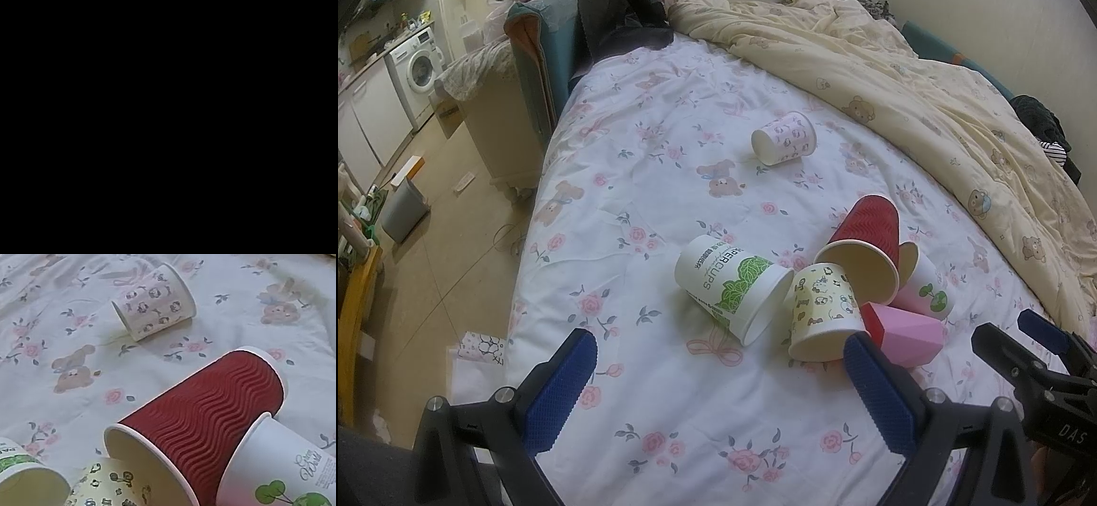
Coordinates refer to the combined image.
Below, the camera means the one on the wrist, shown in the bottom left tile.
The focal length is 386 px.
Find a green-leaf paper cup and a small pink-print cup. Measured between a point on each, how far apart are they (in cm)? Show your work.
Green-leaf paper cup: pixel (13, 491), depth ~ 23.7 cm
Small pink-print cup: pixel (154, 302), depth ~ 37.4 cm
Difference across the image ~ 19.1 cm
Depth difference = 37.4 - 23.7 = 13.7 cm
Total distance = sqrt(difference across the image**2 + depth difference**2) = sqrt(19.1**2 + 13.7**2) = 23.5 cm
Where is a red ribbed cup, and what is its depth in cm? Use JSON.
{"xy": [200, 432], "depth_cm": 23.4}
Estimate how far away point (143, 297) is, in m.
0.373
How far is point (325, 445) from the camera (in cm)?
29.3
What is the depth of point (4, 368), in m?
0.407
